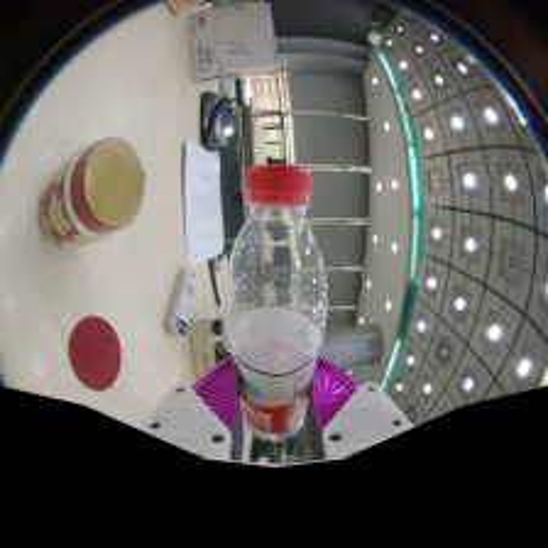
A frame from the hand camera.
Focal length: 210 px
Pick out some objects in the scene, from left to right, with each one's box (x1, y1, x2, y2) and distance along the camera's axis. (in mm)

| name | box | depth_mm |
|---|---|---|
| white remote control | [166, 269, 196, 338] | 352 |
| white paper sheet | [183, 142, 223, 267] | 481 |

